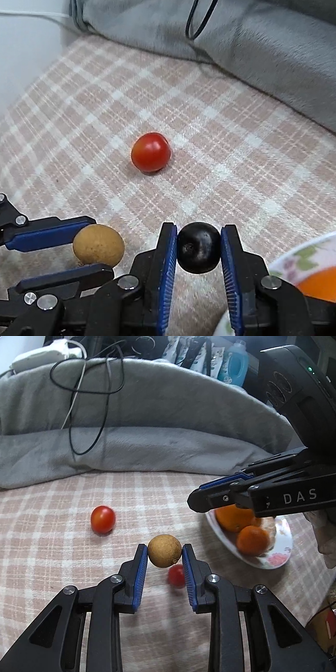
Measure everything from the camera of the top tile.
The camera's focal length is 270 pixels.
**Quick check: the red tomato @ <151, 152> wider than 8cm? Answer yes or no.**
no

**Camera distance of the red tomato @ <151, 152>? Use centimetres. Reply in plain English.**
Approximately 20.6cm.

